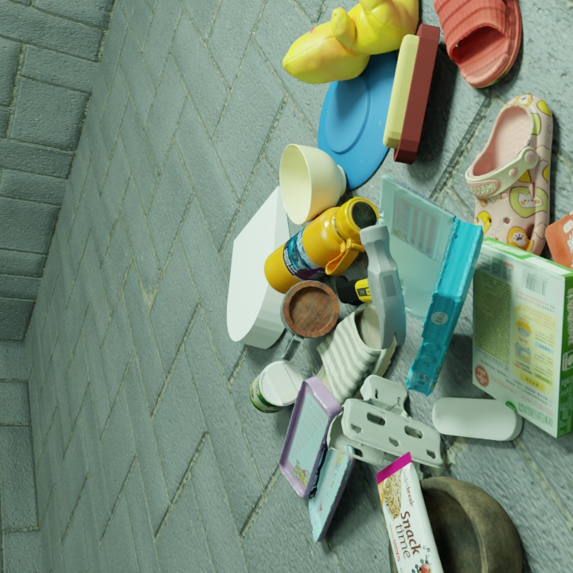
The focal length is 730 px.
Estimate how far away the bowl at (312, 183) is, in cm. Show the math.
Opposite edges: (301, 144), (301, 224)
Real size parallel to the image plane ≈ 11.9 cm
Size in pixels = 224 - 144 = 80 px
Distance = focal length × real size / size in pixels = 730 × 11.9 / 80 = 108.6 cm
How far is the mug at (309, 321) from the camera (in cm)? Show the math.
Opposite edges: (291, 287), (291, 359)
Real size parallel to the image plane ≈ 10.5 cm
Size in pixels = 359 - 287 = 72 px
Distance = focal length × real size / size in pixels = 730 × 10.5 / 72 = 106.5 cm
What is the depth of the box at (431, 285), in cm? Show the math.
Opposite edges: (395, 179), (427, 394)
Real size parallel to the image plane ≈ 23.2 cm
Size in pixels = √((427 - 395)² + (394 - 179)²) = 217 px
Distance = focal length × real size / size in pixels = 730 × 23.2 / 217 = 78.0 cm
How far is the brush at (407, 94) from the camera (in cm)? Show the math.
Opposite edges: (422, 24), (397, 161)
Real size parallel to the image plane ≈ 17.8 cm
Size in pixels = √((422 - 397)² + (161 - 24)²) = 139 px
Distance = focal length × real size / size in pixels = 730 × 17.8 / 139 = 93.5 cm
